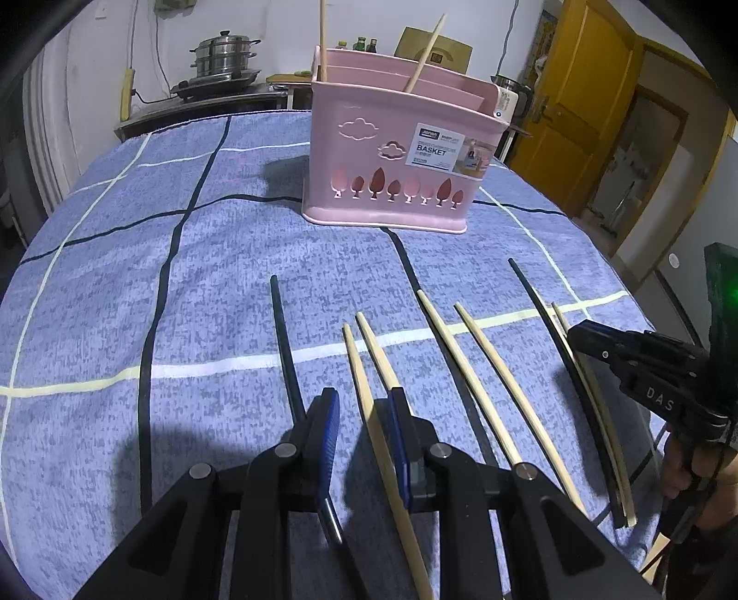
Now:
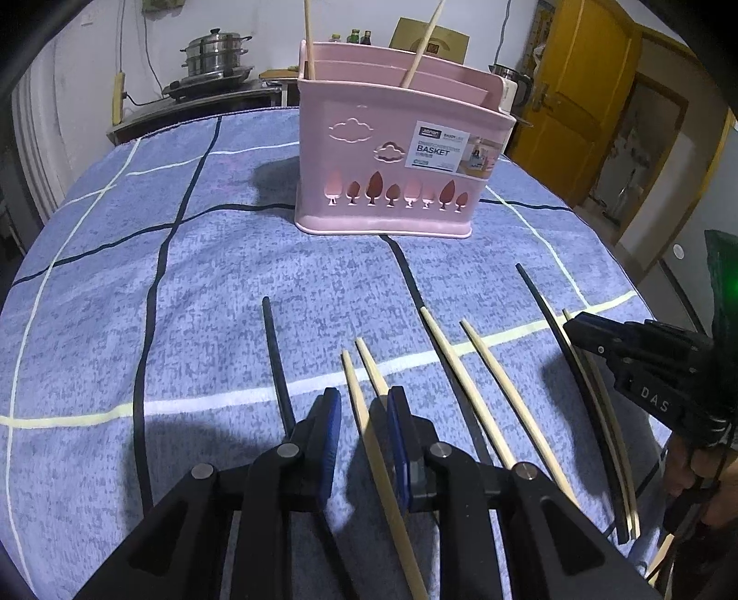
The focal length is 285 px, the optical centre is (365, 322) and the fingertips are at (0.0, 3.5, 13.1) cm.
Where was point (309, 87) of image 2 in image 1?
[321, 88]
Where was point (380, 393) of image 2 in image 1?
[379, 363]
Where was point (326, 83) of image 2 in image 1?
[337, 85]
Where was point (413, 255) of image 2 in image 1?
[411, 245]
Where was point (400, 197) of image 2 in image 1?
[400, 192]
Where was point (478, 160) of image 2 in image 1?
[472, 160]
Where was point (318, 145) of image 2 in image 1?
[327, 142]
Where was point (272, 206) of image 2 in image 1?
[280, 198]
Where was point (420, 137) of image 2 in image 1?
[420, 137]
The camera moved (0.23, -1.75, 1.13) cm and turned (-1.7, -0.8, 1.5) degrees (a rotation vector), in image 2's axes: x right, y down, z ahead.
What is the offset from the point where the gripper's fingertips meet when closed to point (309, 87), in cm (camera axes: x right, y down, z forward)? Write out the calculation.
Same point in image 1: (321, 88)
Lens distortion: too large to triangulate
Depth by eye ~ 11.3 cm
Right of the camera ~ -3.1 cm
Down from the camera ~ -12.9 cm
Offset = (right, down, depth) - fingertips = (-3.1, -12.9, 11.3) - (0.0, 3.5, 13.1) = (-3.1, -16.4, -1.8) cm
Between the fingers? no
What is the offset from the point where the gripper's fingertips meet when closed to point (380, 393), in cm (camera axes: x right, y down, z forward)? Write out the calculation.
Same point in image 1: (379, 363)
Lens distortion: small
Without the rotation = (379, 363) rotated by (1.7, 0.8, -1.5) degrees = (384, 354)
Shift in y = 354 - 393 = -39 px
Pixels from centre = 354 - 322 = 32 px
Depth = (focal length * move down - pixels from centre * move ahead) / shift = (285 * (-1.75) - 32 * 1.13) / (-39) = (-498.75 - 36.16) / (-39) = -534.91 / (-39) = 13.7 cm
Right of the camera = (x - centre x) * depth / focal length = (380 - 365) * 13.7 / 285 = 0.7 cm
Down from the camera = (y - centre y) * depth / focal length = (393 - 322) * 13.7 / 285 = 3.4 cm
Offset = (right, down, depth) - fingertips = (0.7, 3.4, 13.7) - (0.0, 3.5, 13.1) = (0.7, -0.1, 0.6) cm
Between the fingers? maybe
